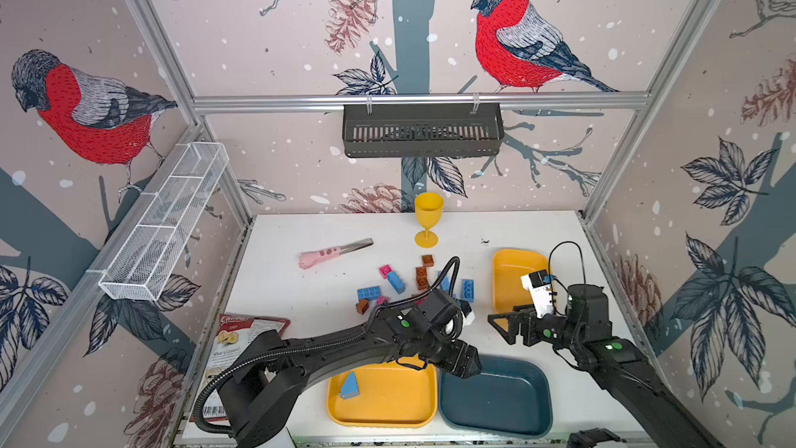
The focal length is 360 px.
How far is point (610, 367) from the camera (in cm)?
56.3
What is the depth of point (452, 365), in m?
0.70
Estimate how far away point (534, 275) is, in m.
0.73
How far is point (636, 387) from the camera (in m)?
0.52
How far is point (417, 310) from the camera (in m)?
0.66
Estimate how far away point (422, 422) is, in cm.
75.8
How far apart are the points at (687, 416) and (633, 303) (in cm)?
66.0
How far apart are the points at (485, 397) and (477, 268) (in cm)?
39.3
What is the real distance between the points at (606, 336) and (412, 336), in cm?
34.6
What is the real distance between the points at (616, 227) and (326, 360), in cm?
104.5
